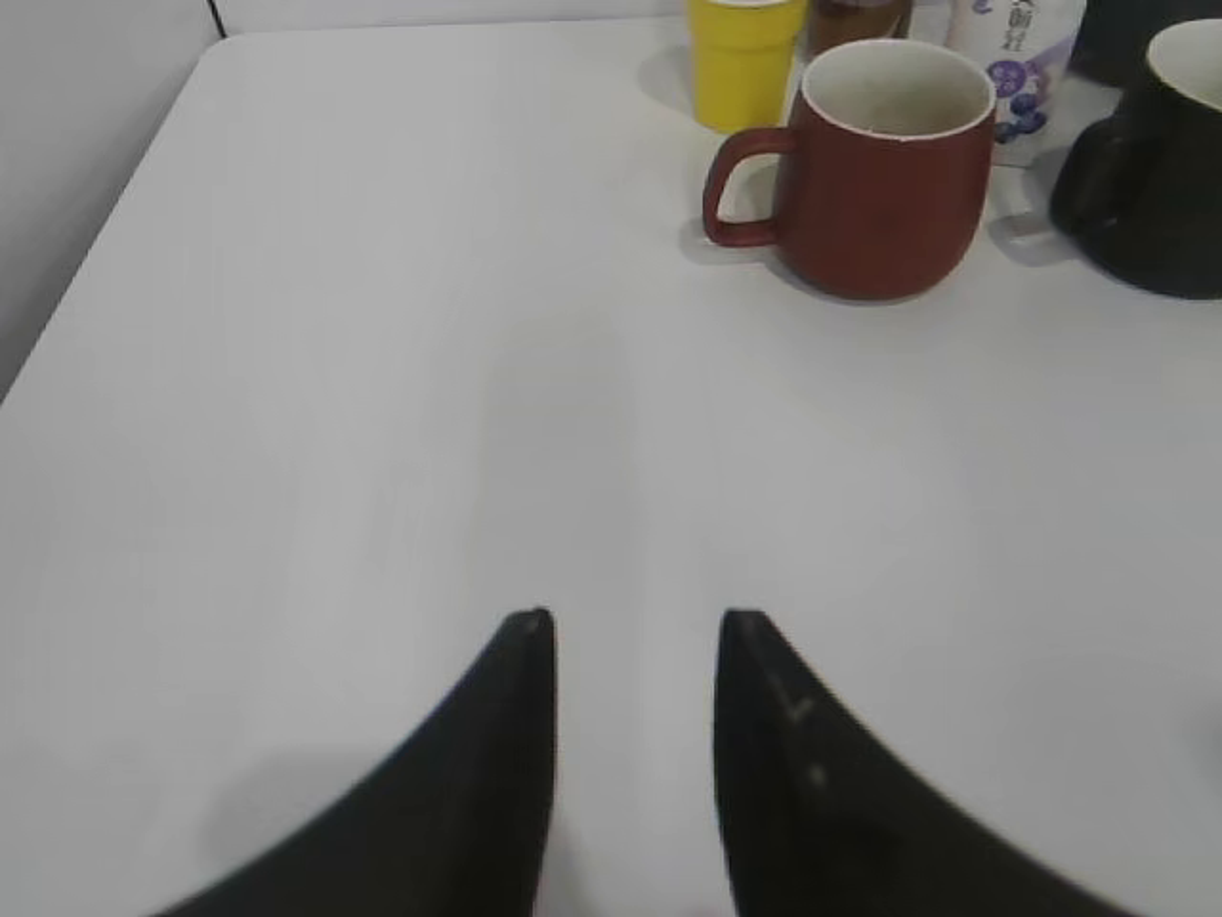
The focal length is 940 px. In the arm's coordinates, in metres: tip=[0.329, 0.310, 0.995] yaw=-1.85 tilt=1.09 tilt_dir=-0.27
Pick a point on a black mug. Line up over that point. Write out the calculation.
Black mug: pixel (1138, 186)
Going straight down, the gripper lands: below the picture
Offset right in the picture ≈ 0.209 m
Offset up in the picture ≈ 0.279 m
Picture right, in the arm's axes = (cos(yaw), sin(yaw)) = (cos(-1.85), sin(-1.85)) = (-0.276, -0.961)
Picture up, in the arm's axes = (-sin(yaw), cos(yaw)) = (0.961, -0.276)
Move = offset right × picture right + offset up × picture up = 0.209 × (-0.276, -0.961) + 0.279 × (0.961, -0.276) = (0.210, -0.278) m
New position = tip + move = (0.329, 0.310) + (0.210, -0.278) = (0.539, 0.032) m
Distance to move = √(0.210² + (-0.278)²) = 0.348 m
Lined up before moving (within 0.02 m)? 0.348 ≥ 0.02, so no
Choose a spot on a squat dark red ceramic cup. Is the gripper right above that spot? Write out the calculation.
Squat dark red ceramic cup: pixel (884, 148)
Going straight down, the gripper lands: below the picture
Offset right in the picture ≈ 0.098 m
Offset up in the picture ≈ 0.267 m
Picture right, in the arm's axes = (cos(yaw), sin(yaw)) = (cos(-1.85), sin(-1.85)) = (-0.276, -0.961)
Picture up, in the arm's axes = (-sin(yaw), cos(yaw)) = (0.961, -0.276)
Move = offset right × picture right + offset up × picture up = 0.098 × (-0.276, -0.961) + 0.267 × (0.961, -0.276) = (0.230, -0.168) m
New position = tip + move = (0.329, 0.310) + (0.230, -0.168) = (0.559, 0.142) m
Distance to move = √(0.230² + (-0.168)²) = 0.285 m
Lined up (within 0.02 m)? 0.285 ≥ 0.02, so no
